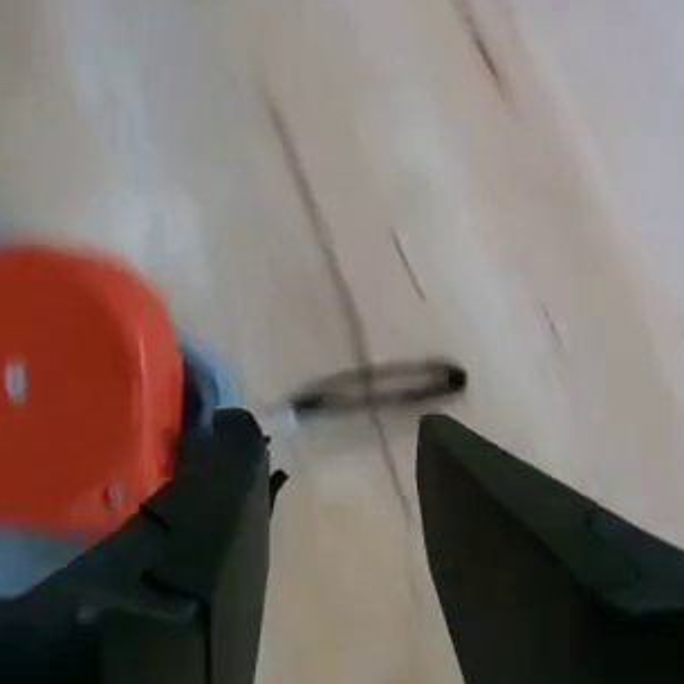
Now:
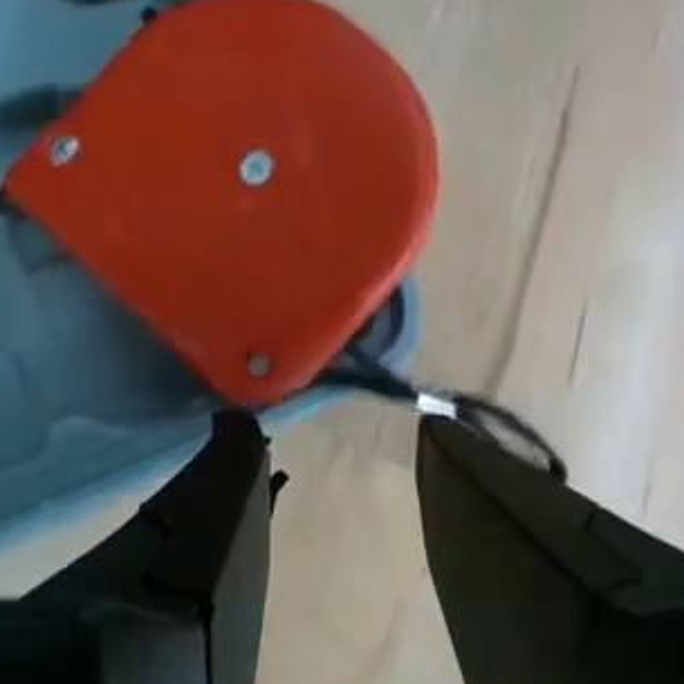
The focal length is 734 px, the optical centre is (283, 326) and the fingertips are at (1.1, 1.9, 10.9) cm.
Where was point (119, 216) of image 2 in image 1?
out of view
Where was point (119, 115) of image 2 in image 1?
out of view
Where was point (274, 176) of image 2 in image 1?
[28, 374]
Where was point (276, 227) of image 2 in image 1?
[49, 404]
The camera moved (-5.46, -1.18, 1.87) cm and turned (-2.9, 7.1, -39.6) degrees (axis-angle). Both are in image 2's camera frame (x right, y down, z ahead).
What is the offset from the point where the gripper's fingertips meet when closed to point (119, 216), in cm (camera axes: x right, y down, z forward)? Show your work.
In image 1: out of view, so can't triangulate
Depth by eye ~ 11.0 cm
Right of the camera = (x - centre x) * depth / focal length = (119 - 283) * 11.0 / 734 = -2.5 cm
Down from the camera = (y - centre y) * depth / focal length = (216 - 326) * 11.0 / 734 = -1.6 cm
Offset = (right, down, depth) - fingertips = (-2.5, -1.6, 11.0) - (1.1, 1.9, 10.9) = (-3.6, -3.5, 0.1) cm
If I closed now, would that point be between the fingertips? no
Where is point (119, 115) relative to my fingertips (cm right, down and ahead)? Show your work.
In image 1: out of view, so can't triangulate
Depth by eye ~ 11.3 cm
Right of the camera = (x - centre x) * depth / focal length = (119 - 283) * 11.3 / 734 = -2.5 cm
Down from the camera = (y - centre y) * depth / focal length = (115 - 326) * 11.3 / 734 = -3.2 cm
Offset = (right, down, depth) - fingertips = (-2.5, -3.2, 11.3) - (1.1, 1.9, 10.9) = (-3.6, -5.1, 0.4) cm
If I closed now, would that point be between the fingertips? no
